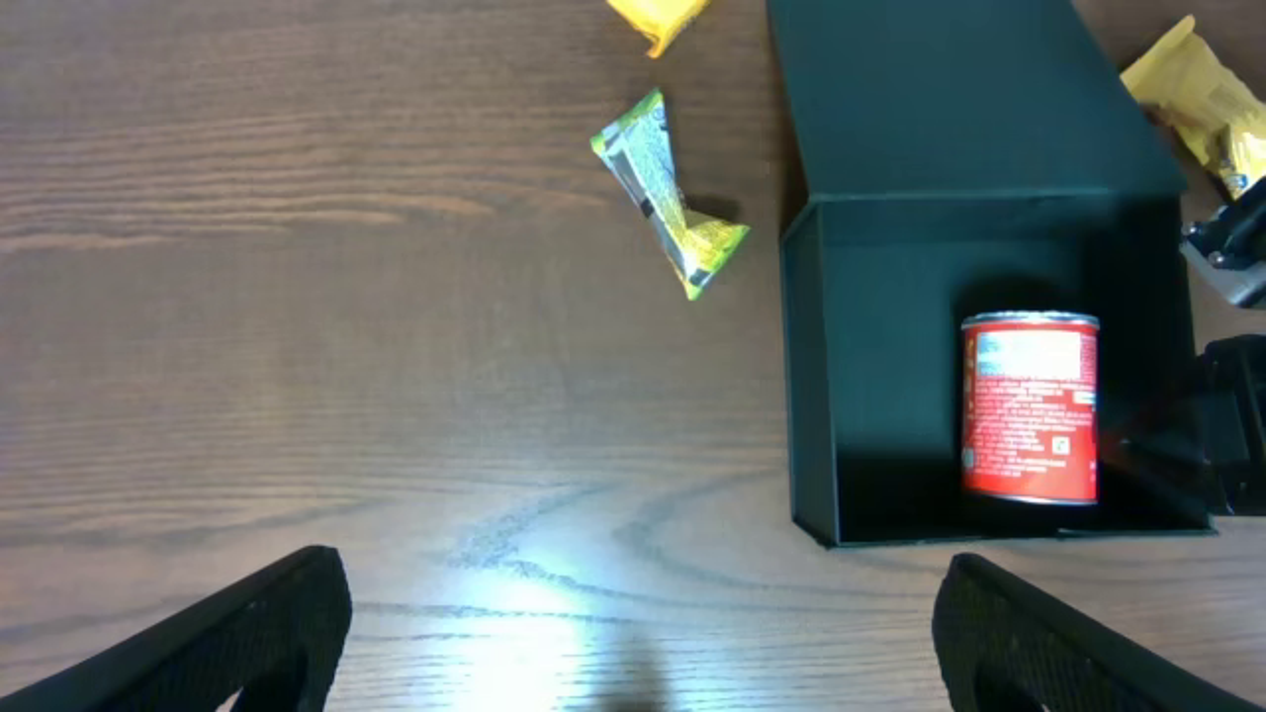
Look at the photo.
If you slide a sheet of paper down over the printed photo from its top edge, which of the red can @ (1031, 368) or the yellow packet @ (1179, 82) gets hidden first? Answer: The yellow packet.
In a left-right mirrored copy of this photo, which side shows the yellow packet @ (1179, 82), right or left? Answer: Left.
